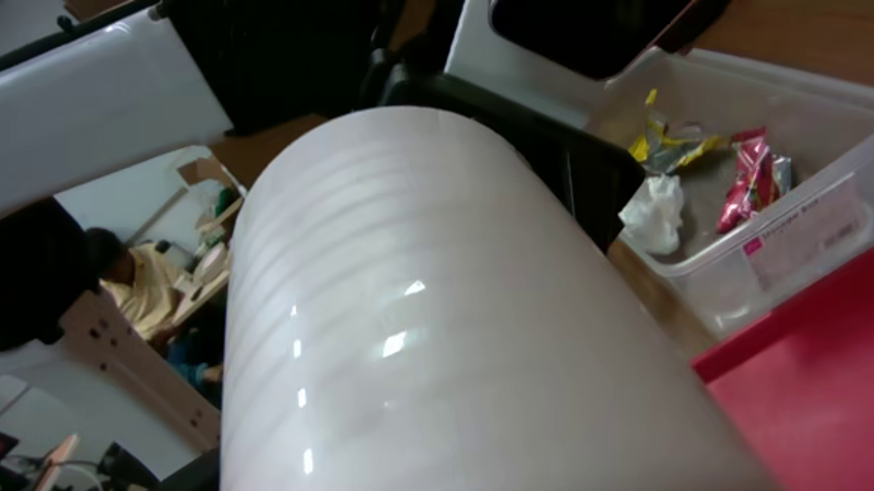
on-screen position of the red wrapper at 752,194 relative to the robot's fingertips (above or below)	Above.
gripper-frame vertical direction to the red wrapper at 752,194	Down.
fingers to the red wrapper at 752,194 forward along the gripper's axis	0.332 m.
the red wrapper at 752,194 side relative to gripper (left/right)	Right.
